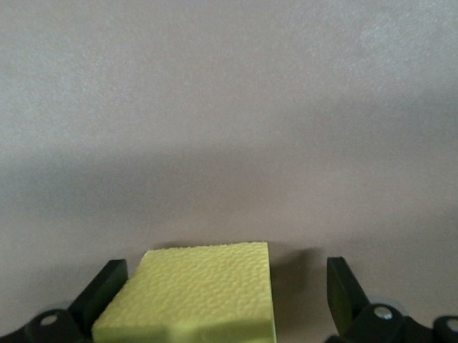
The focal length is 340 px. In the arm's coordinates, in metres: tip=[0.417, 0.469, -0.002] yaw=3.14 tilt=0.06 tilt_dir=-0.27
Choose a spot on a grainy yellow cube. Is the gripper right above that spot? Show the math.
Grainy yellow cube: pixel (193, 294)
Where the gripper would land: (228, 262)
Gap right in the image: about -0.009 m
Gap up in the image: about 0.006 m (measured in the arm's xy plane; from this camera angle, the point appears below the landing spot)
Image right, in the arm's axes = (cos(yaw), sin(yaw)) = (cos(3.14), sin(3.14)) = (-1.000, 0.002)
Image up, in the arm's axes = (-sin(yaw), cos(yaw)) = (-0.002, -1.000)
Move = gap right * image right + gap up * image up = -0.009 * (-1.000, 0.002) + 0.006 * (-0.002, -1.000) = (0.009, -0.006) m
Goal = tip + move = (0.417, 0.469) + (0.009, -0.006) = (0.426, 0.463) m
Length of the move = sqrt(0.009^2 + (-0.006)^2) = 0.011 m
Lined up (within 0.02 m)? 0.011 < 0.02, so yes
